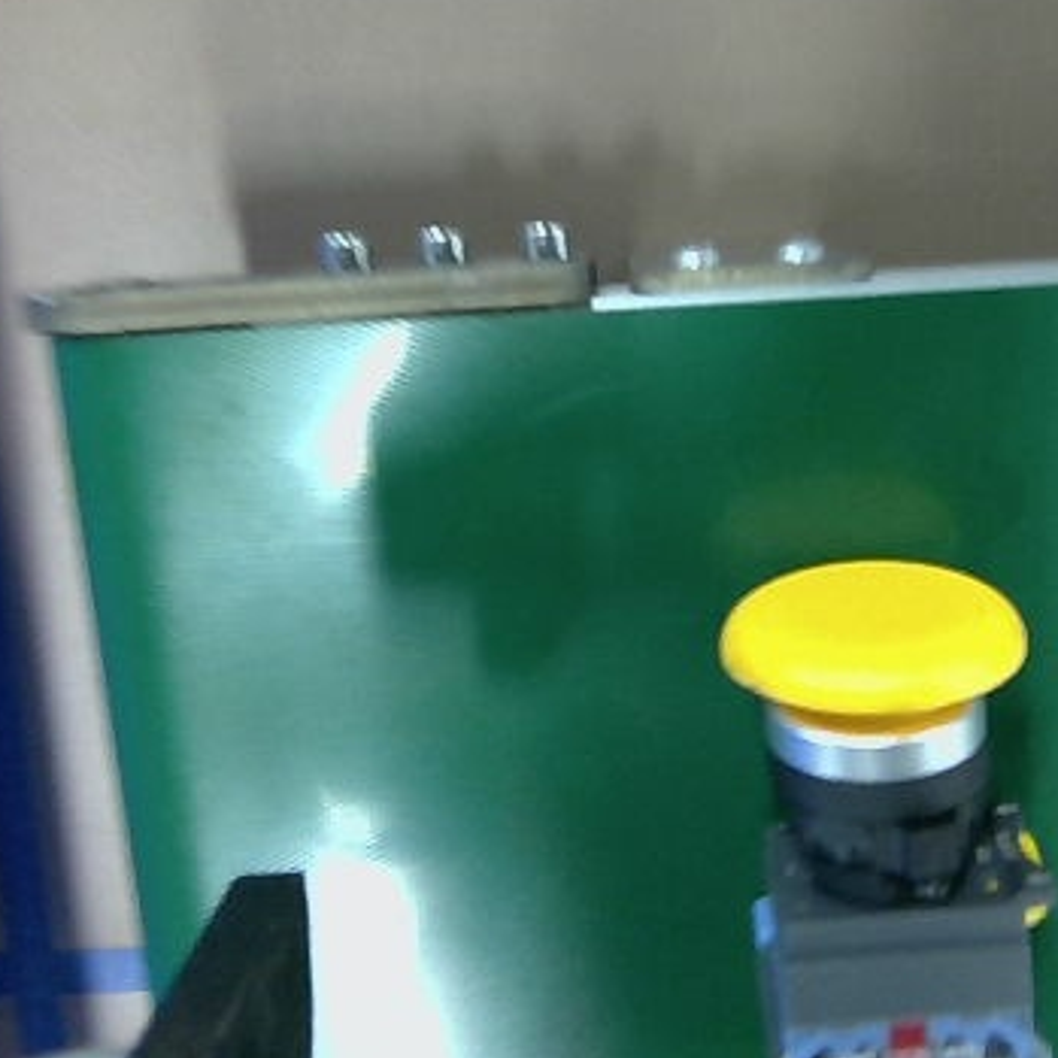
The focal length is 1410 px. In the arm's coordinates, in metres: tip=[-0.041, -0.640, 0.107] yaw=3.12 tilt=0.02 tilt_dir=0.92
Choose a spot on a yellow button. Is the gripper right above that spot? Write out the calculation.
Yellow button: pixel (838, 641)
Where the gripper would land: (732, 743)
Error right in the image ≈ 0.014 m
Error up in the image ≈ 0.020 m
Image right, in the arm's axes = (cos(yaw), sin(yaw)) = (cos(3.12), sin(3.12)) = (-1.000, 0.022)
Image up, in the arm's axes = (-sin(yaw), cos(yaw)) = (-0.022, -1.000)
Move = error right × image right + error up × image up = 0.014 × (-1.000, 0.022) + 0.020 × (-0.022, -1.000) = (-0.014, -0.020) m
Goal = tip + move = (-0.041, -0.640) + (-0.014, -0.020) = (-0.055, -0.660) m
Length of the move = √((-0.014)² + (-0.020)²) = 0.024 m
Lined up (within 0.02 m)? 0.024 ≥ 0.02, so no
